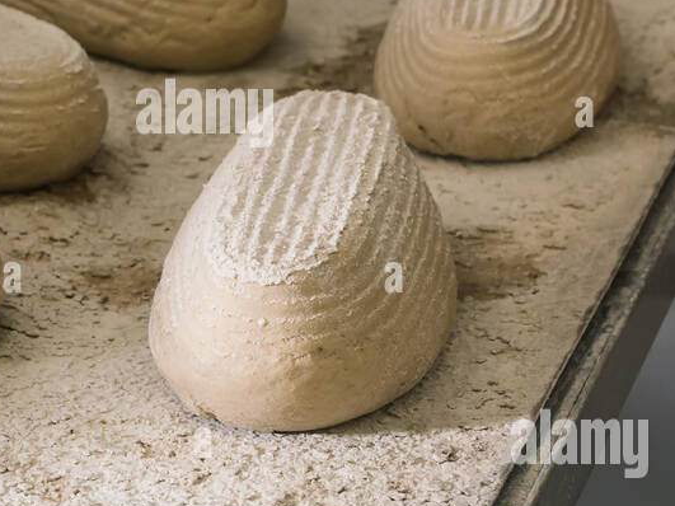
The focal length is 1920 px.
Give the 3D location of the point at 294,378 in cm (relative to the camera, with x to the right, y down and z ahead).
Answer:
(-3, 8, 128)

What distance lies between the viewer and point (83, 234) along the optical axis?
5.28 feet

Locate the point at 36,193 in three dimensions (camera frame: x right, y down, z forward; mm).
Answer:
(-264, -51, 1667)

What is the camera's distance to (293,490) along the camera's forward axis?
1.26 meters

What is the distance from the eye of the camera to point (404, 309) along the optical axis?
135 cm

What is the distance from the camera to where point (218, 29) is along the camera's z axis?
6.11ft

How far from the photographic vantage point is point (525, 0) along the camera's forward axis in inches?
69.4

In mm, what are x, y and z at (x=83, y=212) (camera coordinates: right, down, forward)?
(-219, -34, 1641)

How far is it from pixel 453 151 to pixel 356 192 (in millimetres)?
385

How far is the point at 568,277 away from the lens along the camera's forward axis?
153 cm

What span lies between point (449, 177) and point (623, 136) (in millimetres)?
174

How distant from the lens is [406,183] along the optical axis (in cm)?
144

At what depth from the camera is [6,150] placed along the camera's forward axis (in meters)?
1.61

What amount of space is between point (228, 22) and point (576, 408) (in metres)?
0.67

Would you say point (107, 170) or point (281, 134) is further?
point (107, 170)

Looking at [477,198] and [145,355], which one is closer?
[145,355]

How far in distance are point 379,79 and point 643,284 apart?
37 centimetres

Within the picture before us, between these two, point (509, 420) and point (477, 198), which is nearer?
point (509, 420)

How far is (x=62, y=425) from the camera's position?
1.32 metres

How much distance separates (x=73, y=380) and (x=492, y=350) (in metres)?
0.31

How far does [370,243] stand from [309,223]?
0.15 feet
